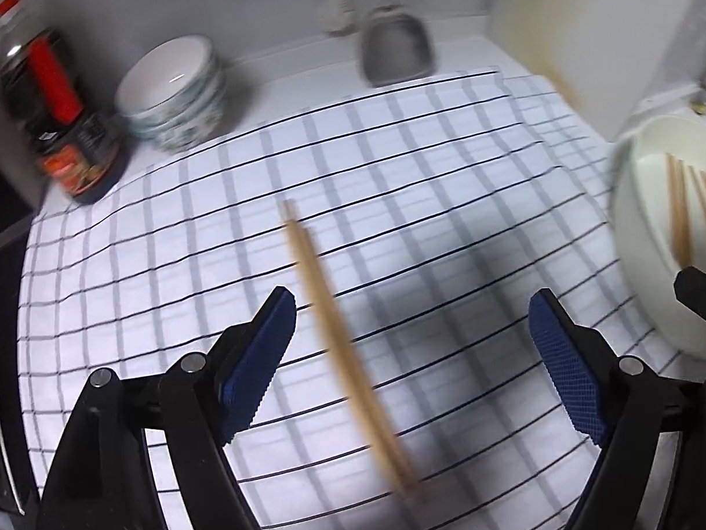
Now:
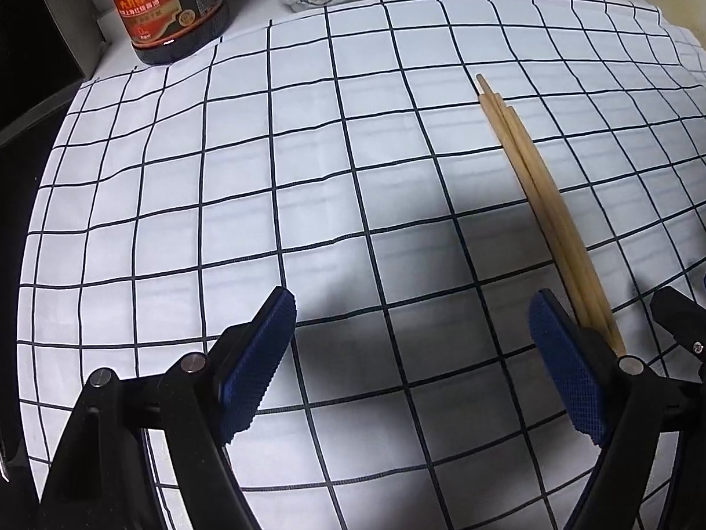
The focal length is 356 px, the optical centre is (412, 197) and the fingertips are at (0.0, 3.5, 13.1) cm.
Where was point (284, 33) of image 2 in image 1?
[158, 180]
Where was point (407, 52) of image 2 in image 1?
[238, 188]
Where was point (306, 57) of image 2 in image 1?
[172, 202]
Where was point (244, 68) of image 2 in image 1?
[136, 214]
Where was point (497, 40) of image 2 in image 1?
[311, 159]
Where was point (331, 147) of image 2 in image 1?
[187, 276]
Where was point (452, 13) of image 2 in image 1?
[275, 141]
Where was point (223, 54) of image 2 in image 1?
[122, 201]
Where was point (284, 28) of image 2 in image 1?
[158, 175]
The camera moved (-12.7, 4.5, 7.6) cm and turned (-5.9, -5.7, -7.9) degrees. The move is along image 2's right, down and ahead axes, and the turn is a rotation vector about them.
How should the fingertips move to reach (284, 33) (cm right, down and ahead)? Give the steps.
In image 1: (158, 180)
Lens distortion: too large to triangulate
Estimated depth: about 24.2 cm
Right of the camera: about -9.9 cm
Down from the camera: about -12.6 cm
From the fingertips = (right, down, depth) - fingertips = (-9.9, -12.6, 24.2) - (0.0, 3.5, 13.1) = (-9.9, -16.1, 11.1) cm
Would closing now pinch that exact spot? no
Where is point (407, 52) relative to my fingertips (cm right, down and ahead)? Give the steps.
In image 1: (238, 188)
Lens distortion: too large to triangulate
Estimated depth: about 25.0 cm
Right of the camera: about -0.4 cm
Down from the camera: about -10.8 cm
From the fingertips = (right, down, depth) - fingertips = (-0.4, -10.8, 25.0) - (0.0, 3.5, 13.1) = (-0.4, -14.3, 11.9) cm
Would closing now pinch that exact spot? no
